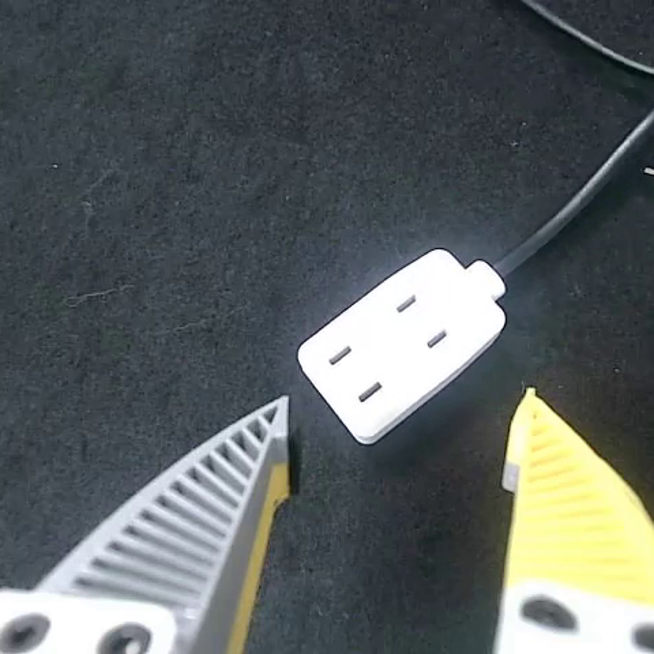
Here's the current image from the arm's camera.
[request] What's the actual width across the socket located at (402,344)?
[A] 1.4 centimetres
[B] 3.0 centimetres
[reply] B
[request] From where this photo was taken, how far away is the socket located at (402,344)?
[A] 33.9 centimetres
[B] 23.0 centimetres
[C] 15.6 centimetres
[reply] C
